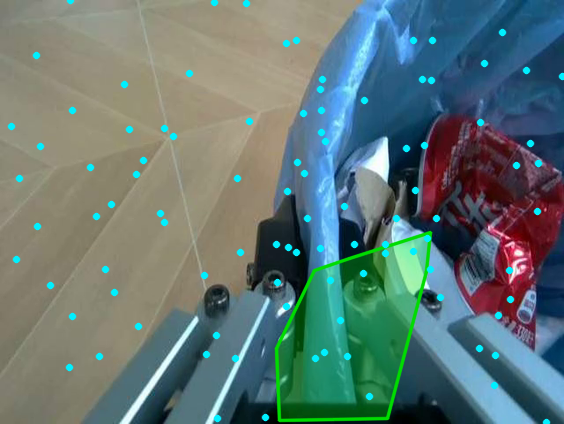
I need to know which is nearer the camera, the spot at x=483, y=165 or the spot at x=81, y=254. the spot at x=483, y=165
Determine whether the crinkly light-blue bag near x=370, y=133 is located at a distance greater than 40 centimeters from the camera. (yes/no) no
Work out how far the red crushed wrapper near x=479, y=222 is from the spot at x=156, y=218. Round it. 48 centimeters
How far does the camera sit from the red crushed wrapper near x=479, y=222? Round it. 16 centimeters
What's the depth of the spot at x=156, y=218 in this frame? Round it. 50 centimeters
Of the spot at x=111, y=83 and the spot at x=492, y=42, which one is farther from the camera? the spot at x=111, y=83
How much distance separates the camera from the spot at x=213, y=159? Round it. 58 centimeters
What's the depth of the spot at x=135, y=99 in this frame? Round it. 63 centimeters
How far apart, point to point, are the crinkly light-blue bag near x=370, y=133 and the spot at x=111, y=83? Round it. 66 centimeters
